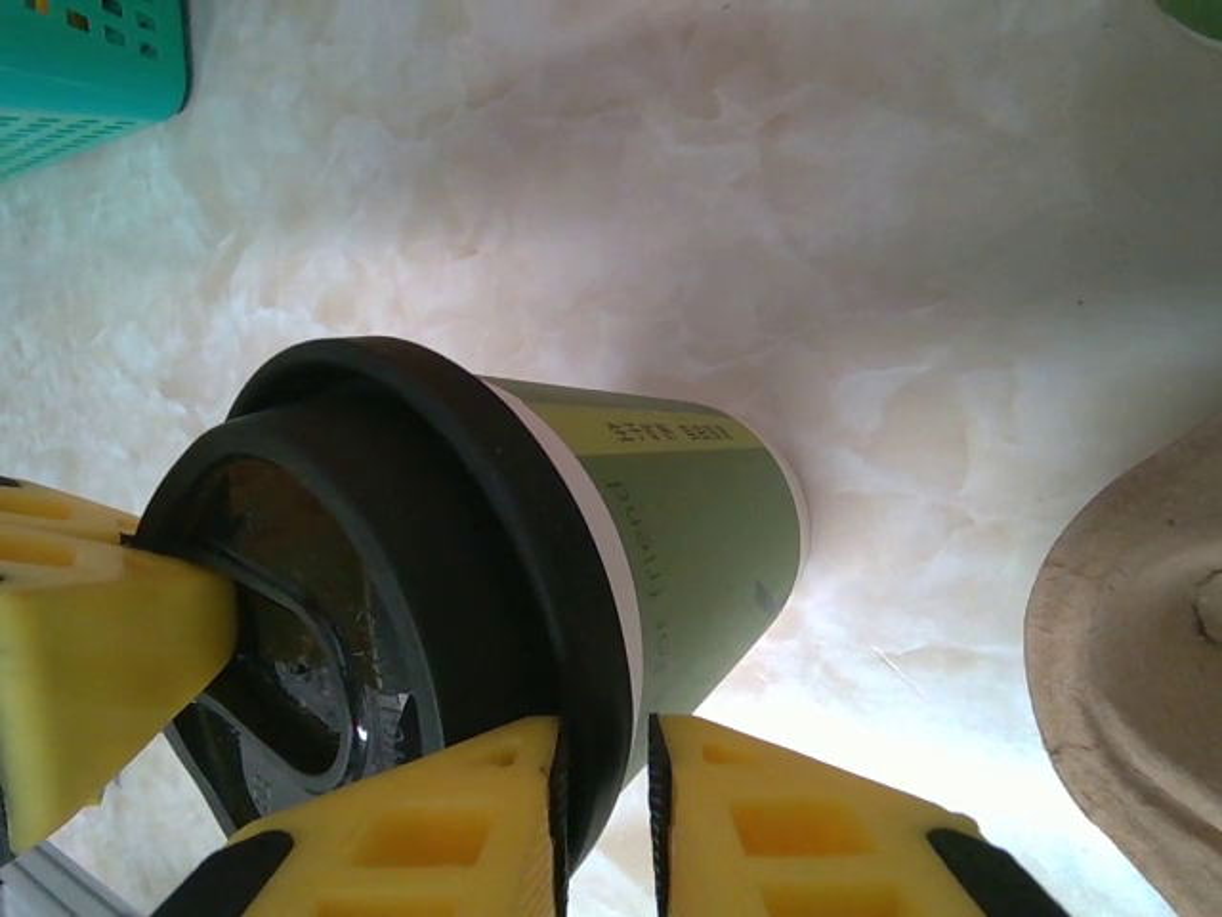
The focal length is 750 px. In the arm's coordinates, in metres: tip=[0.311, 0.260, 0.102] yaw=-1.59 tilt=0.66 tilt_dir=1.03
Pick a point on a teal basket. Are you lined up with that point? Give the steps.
Teal basket: pixel (96, 71)
Going straight down, the gripper lands at: (616, 750)
Gap right in the picture ~ -0.272 m
Gap up in the picture ~ 0.155 m
Picture right, in the arm's axes = (cos(yaw), sin(yaw)) = (cos(-1.59), sin(-1.59)) = (-0.019, -1.000)
Picture up, in the arm's axes = (-sin(yaw), cos(yaw)) = (1.000, -0.019)
Move = gap right * picture right + gap up * picture up = -0.272 * (-0.019, -1.000) + 0.155 * (1.000, -0.019) = (0.160, 0.269) m
New position = tip + move = (0.311, 0.260) + (0.160, 0.269) = (0.471, 0.529) m
Distance to move = sqrt(0.160**2 + 0.269**2) = 0.313 m
Lined up (within 0.02 m)? 0.313 >= 0.02, so no
